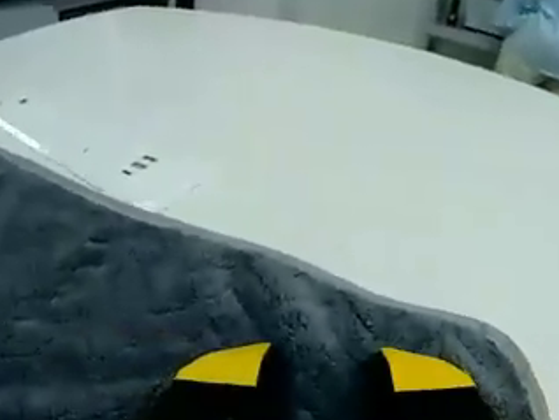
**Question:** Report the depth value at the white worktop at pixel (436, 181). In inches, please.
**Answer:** 9.3 in from the camera.

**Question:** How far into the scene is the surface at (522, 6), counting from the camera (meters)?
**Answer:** It's roughly 1.029 m from the lens.

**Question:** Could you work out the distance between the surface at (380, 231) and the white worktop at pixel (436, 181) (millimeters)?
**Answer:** 75 mm

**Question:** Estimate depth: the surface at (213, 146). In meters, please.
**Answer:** Roughly 0.250 m.

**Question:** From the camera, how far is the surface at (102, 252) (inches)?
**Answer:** Maybe 5.6 in.

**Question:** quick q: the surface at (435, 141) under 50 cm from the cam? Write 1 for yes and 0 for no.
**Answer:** 1

